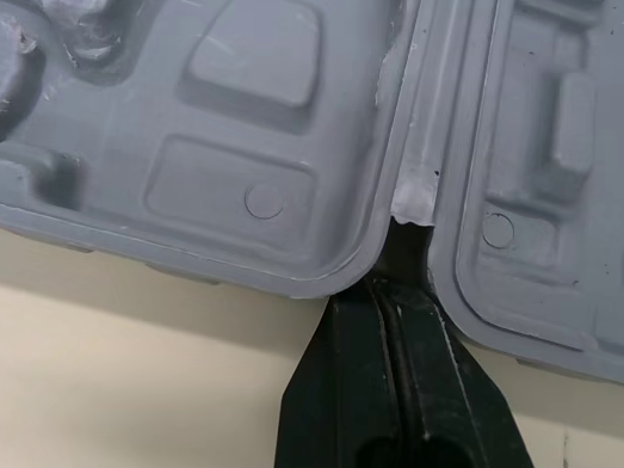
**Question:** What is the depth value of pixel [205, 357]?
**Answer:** about 3.7 inches

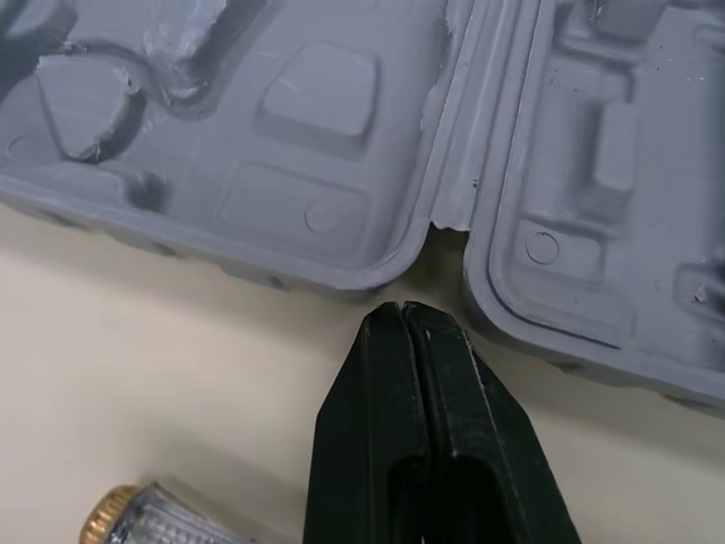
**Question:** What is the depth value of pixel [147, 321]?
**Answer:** about 3.9 inches

